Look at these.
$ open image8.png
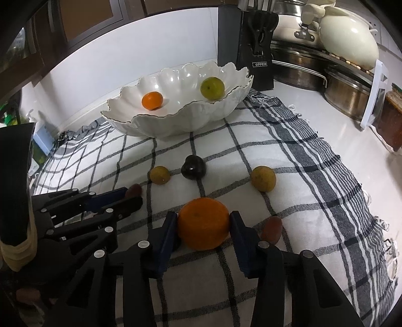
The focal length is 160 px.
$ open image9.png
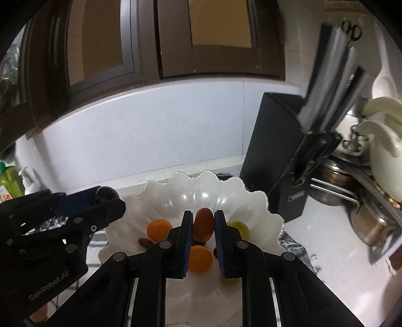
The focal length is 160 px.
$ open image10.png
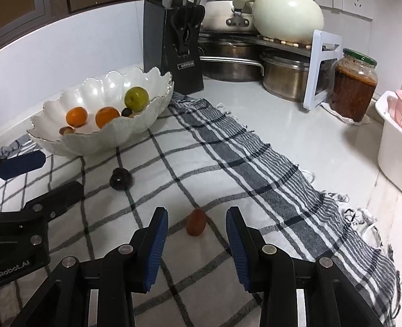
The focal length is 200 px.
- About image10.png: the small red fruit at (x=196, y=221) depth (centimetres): 17.9
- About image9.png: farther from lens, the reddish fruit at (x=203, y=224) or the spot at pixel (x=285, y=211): spot at pixel (x=285, y=211)
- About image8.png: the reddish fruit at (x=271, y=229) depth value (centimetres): 11.8
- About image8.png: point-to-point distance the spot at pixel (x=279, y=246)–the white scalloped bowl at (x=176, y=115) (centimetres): 17.3
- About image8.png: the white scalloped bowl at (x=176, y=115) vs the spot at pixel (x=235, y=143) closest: white scalloped bowl at (x=176, y=115)
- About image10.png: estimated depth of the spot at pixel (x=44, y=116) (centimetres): 29.5
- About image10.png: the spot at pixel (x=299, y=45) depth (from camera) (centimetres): 29.8
